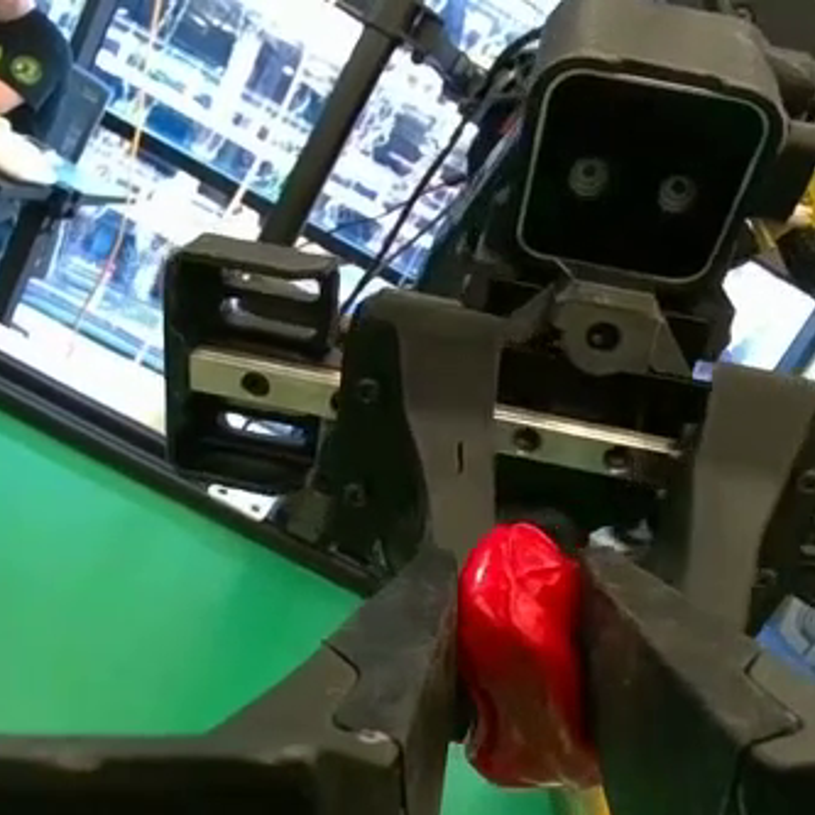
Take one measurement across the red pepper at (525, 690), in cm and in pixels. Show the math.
True size ~ 3.4 cm
Opposite edges: (509, 524), (535, 787)
Size in the image = sqrt((535 - 509)**2 + (787 - 524)**2) = 264 px
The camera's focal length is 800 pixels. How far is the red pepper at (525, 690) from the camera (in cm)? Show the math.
Depth = focal length * true size / size in the image = 800 * 3.4 / 264 = 10.3 cm
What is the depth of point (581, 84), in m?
0.15
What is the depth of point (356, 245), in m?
3.40
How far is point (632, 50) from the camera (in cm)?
15.5
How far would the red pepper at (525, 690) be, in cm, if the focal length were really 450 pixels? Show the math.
Depth = focal length * true size / size in the image = 450 * 3.4 / 264 = 5.8 cm
